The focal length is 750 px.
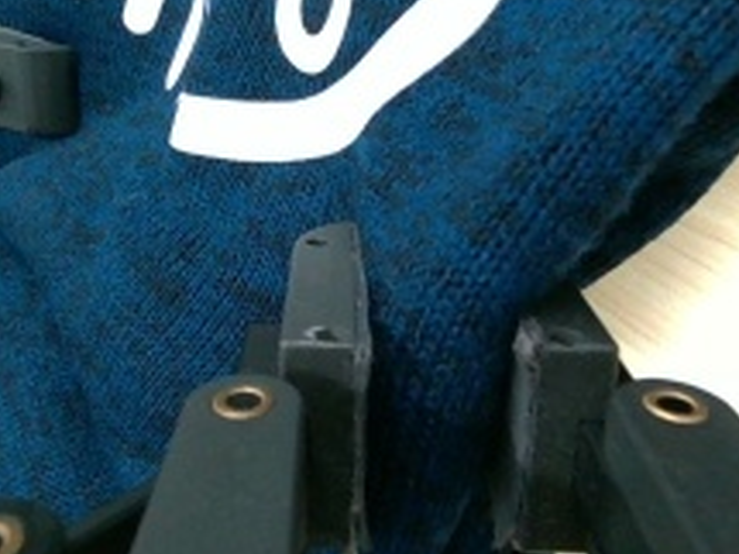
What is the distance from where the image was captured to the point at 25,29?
0.614 ft

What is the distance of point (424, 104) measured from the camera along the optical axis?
3.63 inches

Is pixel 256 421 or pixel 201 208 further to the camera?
pixel 201 208

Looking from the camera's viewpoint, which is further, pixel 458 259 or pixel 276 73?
pixel 276 73

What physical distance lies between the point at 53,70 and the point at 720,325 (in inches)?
10.43

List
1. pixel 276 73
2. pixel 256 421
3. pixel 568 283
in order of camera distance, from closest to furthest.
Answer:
pixel 256 421 < pixel 568 283 < pixel 276 73

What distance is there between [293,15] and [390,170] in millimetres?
38

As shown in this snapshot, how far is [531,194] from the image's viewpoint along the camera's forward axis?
0.080 metres

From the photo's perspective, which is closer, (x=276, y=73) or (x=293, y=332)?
(x=293, y=332)

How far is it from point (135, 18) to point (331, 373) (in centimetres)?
13.1

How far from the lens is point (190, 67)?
14.1cm

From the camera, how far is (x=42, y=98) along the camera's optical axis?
17.9cm

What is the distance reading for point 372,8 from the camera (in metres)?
0.100

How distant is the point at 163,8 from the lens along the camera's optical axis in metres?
0.164

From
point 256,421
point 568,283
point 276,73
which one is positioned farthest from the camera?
point 276,73

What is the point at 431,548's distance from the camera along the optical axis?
0.092m

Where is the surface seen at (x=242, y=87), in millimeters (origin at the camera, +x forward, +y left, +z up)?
(125, 22, 32)

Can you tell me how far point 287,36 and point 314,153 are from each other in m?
0.024

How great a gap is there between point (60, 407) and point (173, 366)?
0.034m

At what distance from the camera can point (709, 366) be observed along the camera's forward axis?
0.302 meters

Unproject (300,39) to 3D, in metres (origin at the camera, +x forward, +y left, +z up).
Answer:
(0.113, 0.011, 0.037)

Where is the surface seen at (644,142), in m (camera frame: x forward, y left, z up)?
(0.077, -0.028, 0.014)

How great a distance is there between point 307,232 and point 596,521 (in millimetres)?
46
